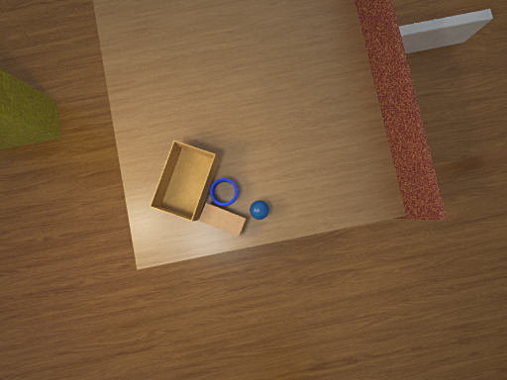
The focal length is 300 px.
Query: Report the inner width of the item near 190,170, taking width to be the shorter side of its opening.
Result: About 137 millimetres.
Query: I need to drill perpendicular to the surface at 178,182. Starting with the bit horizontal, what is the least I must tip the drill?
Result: About 90°.
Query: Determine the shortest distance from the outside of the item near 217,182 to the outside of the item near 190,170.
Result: About 11 millimetres.
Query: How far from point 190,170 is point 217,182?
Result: About 120 millimetres.
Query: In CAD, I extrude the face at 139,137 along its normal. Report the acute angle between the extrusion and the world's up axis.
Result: About 0°.
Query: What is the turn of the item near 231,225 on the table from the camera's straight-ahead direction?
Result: About 66°.
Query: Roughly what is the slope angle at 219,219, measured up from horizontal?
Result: About 0°.
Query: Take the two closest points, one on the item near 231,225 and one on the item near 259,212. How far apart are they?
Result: About 21 millimetres.
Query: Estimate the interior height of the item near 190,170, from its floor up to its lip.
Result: About 102 millimetres.
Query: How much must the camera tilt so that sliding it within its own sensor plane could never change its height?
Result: About 5°.
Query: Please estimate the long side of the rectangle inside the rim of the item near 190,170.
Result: About 221 millimetres.
